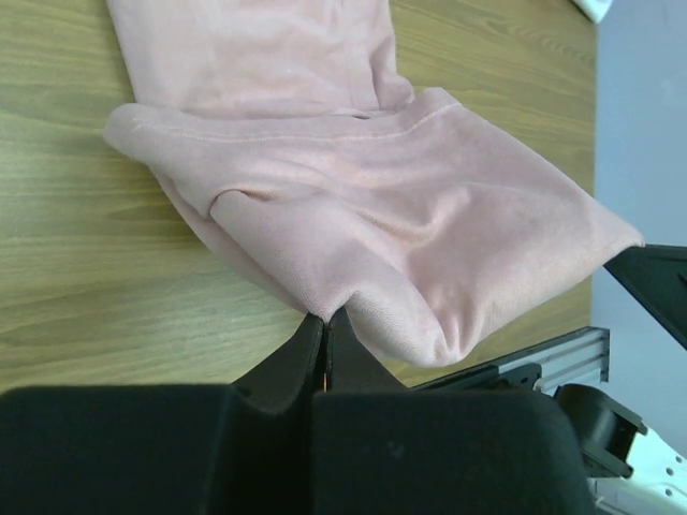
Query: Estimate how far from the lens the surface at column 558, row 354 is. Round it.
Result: 62 centimeters
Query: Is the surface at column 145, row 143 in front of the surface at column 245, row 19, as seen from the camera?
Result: yes
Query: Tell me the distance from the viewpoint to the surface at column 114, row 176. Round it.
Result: 26 centimeters
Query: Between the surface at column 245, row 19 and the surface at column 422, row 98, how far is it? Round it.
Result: 14 centimeters
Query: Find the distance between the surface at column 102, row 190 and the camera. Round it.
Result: 26 centimeters
